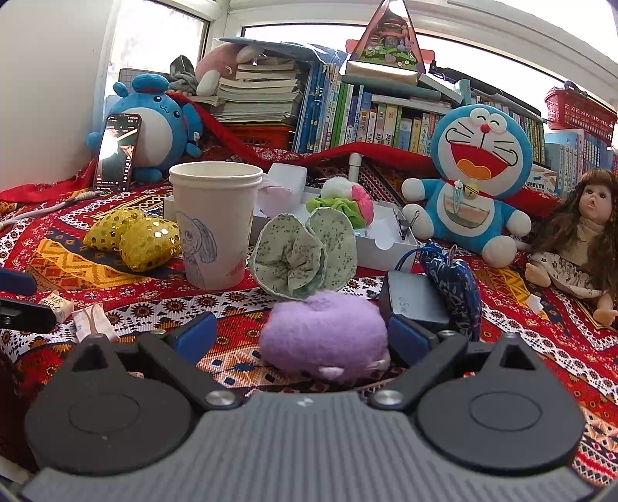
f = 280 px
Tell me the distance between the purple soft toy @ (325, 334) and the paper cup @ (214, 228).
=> Roughly 11.2 centimeters.
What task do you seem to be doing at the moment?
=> I seem to be picking up or putting down a soft item among the things on a patterned cloth.
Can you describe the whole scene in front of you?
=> A red patterned cloth is covered with assorted items, including a paper cup, a phone, a gold sparkly bow, a floral scrunchie and a fuzzy purple thing. Behind them are plush toys, a long-haired doll and rows of books in front of a bright window.
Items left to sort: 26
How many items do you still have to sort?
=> I still have 26 items to sort.
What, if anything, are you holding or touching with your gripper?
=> Possibly a fuzzy purple soft object
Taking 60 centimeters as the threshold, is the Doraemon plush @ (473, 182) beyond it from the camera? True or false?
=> False.
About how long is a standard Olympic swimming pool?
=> 50 metres
